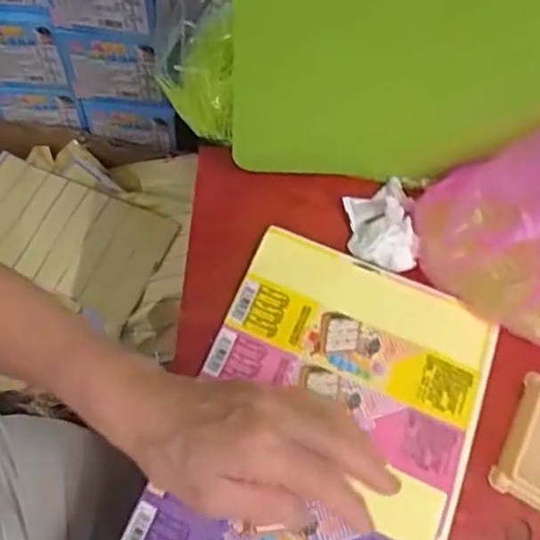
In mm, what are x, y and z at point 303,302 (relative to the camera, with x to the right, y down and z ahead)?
(22, 22, 448)

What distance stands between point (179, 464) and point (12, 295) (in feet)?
0.460

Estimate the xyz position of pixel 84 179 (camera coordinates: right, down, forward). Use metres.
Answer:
(-0.315, -0.154, 1.006)

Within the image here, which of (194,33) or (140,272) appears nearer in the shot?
(194,33)

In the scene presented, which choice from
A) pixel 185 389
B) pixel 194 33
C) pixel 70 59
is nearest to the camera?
pixel 185 389

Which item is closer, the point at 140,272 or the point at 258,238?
the point at 258,238

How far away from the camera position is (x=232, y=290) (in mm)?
451

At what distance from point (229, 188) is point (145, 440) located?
224 mm

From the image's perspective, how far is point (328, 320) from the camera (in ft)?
1.461

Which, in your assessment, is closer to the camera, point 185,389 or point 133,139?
point 185,389

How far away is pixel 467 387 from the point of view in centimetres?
43.6

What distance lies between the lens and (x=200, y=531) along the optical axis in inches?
15.36

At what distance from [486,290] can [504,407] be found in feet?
0.253

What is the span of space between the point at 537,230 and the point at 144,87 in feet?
2.033

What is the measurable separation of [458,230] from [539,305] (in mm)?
73

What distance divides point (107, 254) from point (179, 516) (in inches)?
23.72

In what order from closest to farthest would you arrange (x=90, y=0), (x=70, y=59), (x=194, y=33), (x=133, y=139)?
(x=194, y=33) → (x=90, y=0) → (x=70, y=59) → (x=133, y=139)

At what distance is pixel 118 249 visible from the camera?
940 millimetres

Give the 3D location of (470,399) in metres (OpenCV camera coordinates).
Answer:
(0.130, 0.083, 0.432)

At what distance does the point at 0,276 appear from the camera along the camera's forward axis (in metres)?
0.371

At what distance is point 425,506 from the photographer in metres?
0.400

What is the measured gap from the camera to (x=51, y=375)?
0.341 meters

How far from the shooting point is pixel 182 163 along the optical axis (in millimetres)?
960
